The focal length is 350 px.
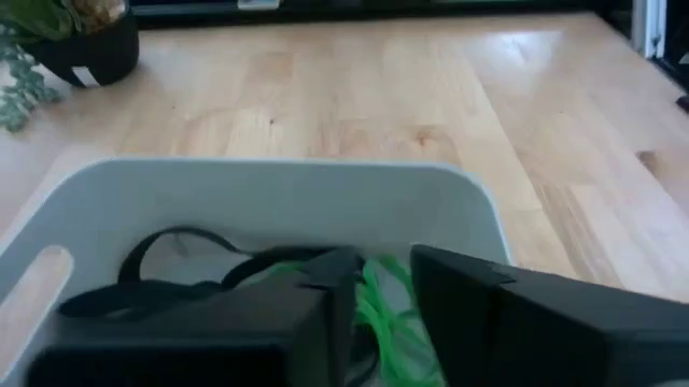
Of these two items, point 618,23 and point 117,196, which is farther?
point 618,23

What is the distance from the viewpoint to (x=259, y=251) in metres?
0.209

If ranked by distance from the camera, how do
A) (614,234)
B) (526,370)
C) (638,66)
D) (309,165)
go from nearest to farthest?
(526,370), (309,165), (614,234), (638,66)

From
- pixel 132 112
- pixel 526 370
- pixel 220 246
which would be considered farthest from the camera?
pixel 132 112

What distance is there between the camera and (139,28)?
0.423 metres

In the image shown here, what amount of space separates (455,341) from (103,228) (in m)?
0.177

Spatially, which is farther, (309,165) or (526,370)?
(309,165)

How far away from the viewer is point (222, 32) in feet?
1.363

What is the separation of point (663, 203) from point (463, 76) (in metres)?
0.194

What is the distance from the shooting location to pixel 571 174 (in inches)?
10.31

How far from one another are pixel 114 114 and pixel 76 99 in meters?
0.054

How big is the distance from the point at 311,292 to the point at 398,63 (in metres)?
0.347

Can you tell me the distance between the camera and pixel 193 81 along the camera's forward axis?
35.2cm

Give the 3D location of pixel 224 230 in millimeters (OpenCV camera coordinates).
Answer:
(-70, 19, 199)

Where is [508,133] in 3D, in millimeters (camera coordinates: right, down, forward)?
(136, -54, 293)

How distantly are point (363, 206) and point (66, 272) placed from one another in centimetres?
14.6

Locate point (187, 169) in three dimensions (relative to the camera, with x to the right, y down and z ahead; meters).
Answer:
(-0.077, -0.014, 0.167)

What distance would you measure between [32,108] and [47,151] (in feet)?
0.243

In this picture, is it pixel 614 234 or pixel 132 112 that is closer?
pixel 614 234

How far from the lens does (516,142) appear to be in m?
0.286

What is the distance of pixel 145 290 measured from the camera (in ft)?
0.556

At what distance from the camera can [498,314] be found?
6.2cm

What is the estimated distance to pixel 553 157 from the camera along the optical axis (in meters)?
0.274
